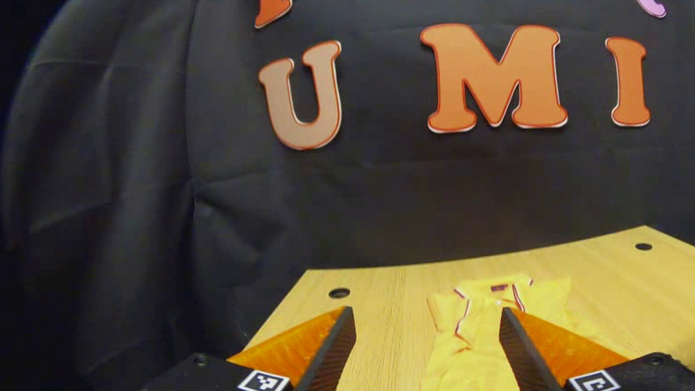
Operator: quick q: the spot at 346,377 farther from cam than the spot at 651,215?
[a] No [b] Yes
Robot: [a]
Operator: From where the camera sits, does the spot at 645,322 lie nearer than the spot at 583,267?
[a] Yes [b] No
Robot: [a]
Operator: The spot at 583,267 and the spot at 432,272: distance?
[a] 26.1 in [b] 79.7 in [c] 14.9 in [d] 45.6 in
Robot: [c]
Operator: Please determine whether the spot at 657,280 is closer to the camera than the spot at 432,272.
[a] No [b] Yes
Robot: [b]
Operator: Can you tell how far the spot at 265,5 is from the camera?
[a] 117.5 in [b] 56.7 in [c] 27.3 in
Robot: [c]
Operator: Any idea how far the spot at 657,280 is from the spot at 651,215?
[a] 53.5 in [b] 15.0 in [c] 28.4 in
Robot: [b]
